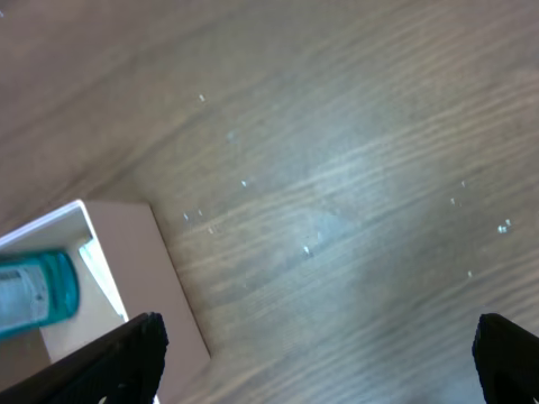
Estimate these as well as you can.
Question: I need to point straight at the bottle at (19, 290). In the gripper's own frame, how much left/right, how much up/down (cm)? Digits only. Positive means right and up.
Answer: (-28.7, -15.3)

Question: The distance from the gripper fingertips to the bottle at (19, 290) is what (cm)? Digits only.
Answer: 38.5

